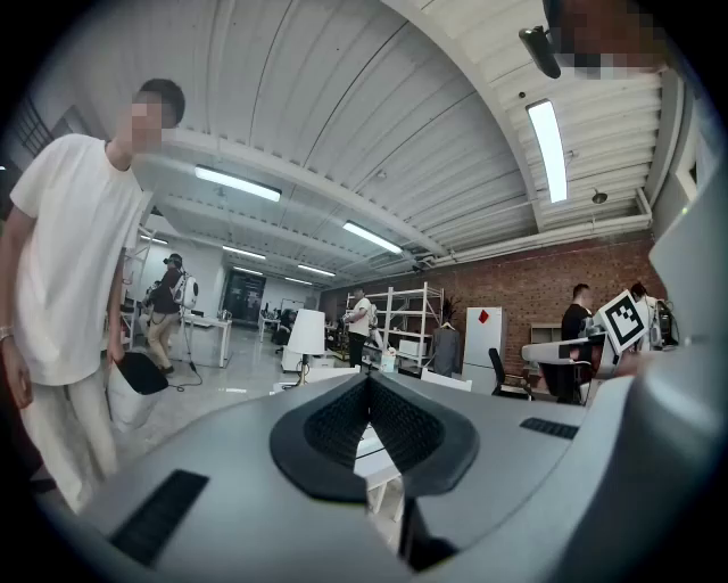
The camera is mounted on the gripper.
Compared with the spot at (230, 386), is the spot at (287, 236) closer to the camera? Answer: no
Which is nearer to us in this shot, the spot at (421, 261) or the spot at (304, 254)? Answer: the spot at (421, 261)
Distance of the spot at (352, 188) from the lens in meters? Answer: 2.20 m
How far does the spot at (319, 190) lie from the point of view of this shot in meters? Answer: 2.01 m
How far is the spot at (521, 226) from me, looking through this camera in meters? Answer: 2.20 m
